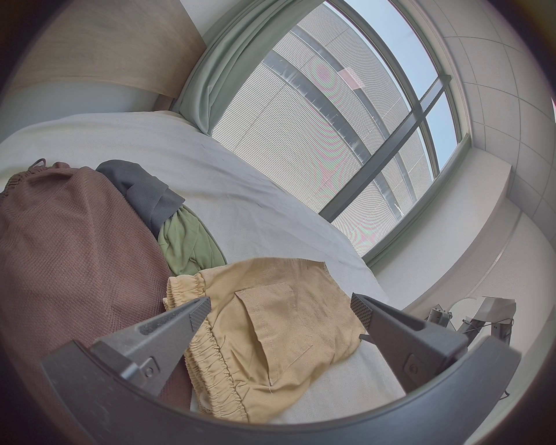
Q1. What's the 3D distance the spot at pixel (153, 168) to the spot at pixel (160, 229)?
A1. 0.205 m

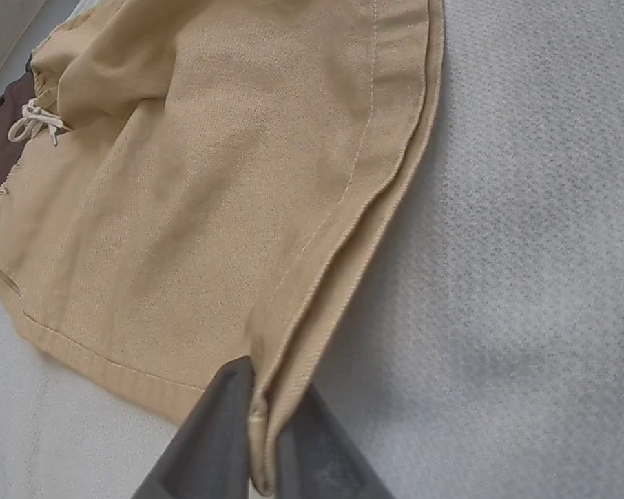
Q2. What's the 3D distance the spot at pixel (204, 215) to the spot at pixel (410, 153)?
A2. 0.079 m

